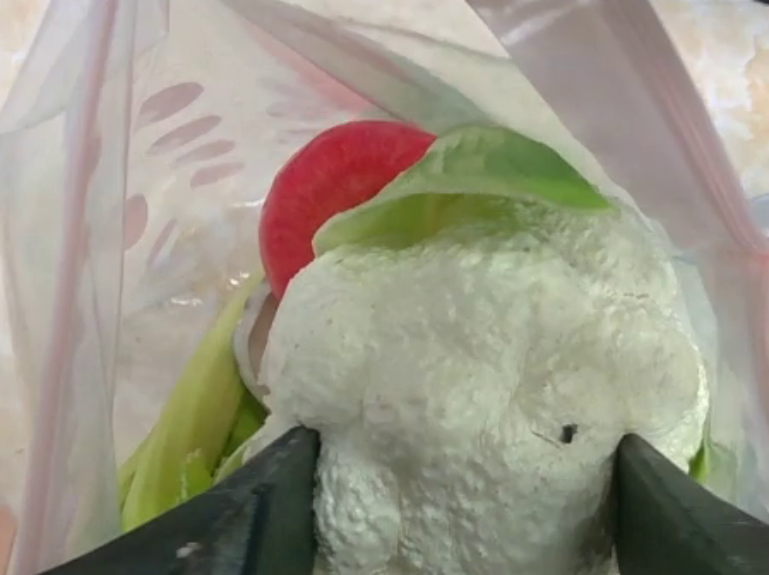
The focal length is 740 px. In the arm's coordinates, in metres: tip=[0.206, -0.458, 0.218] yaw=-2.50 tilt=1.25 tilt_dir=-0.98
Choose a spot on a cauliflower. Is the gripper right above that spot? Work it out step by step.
Cauliflower: pixel (483, 348)
Where the gripper would land: (462, 453)
Error right in the image ≈ 0.000 m
Error up in the image ≈ 0.011 m
Image right, in the arm's axes = (cos(yaw), sin(yaw)) = (cos(-2.50), sin(-2.50)) = (-0.801, -0.598)
Image up, in the arm's axes = (-sin(yaw), cos(yaw)) = (0.598, -0.801)
Move = error right × image right + error up × image up = 0.000 × (-0.801, -0.598) + 0.011 × (0.598, -0.801) = (0.007, -0.009) m
Target = tip + move = (0.206, -0.458) + (0.007, -0.009) = (0.213, -0.467) m
Distance to move = √(0.007² + (-0.009)²) = 0.011 m
Lined up (within 0.02 m)? 0.011 < 0.02, so yes
